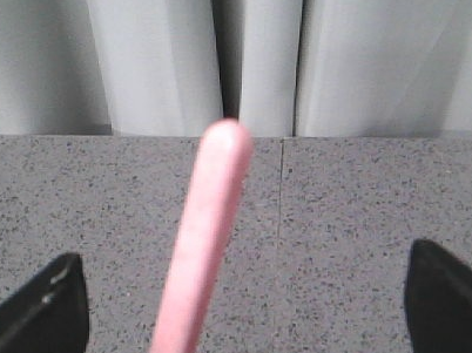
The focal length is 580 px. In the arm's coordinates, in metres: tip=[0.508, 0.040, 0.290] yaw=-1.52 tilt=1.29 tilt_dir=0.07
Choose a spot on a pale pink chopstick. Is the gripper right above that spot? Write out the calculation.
Pale pink chopstick: at (226, 148)
Where the gripper would land: (256, 290)
Error right in the image ≈ -0.001 m
Error up in the image ≈ -0.001 m
Image right, in the arm's axes = (cos(yaw), sin(yaw)) = (cos(-1.52), sin(-1.52)) = (0.051, -0.999)
Image up, in the arm's axes = (-sin(yaw), cos(yaw)) = (0.999, 0.051)
Move = error right * image right + error up * image up = -0.001 * (0.051, -0.999) + (-0.001) * (0.999, 0.051) = (-0.001, 0.001) m
New position = tip + move = (0.508, 0.040) + (-0.001, 0.001) = (0.507, 0.041) m
Distance to move = sqrt((-0.001)^2 + 0.001^2) = 0.001 m
Lined up (within 0.02 m)? 0.001 < 0.02, so yes
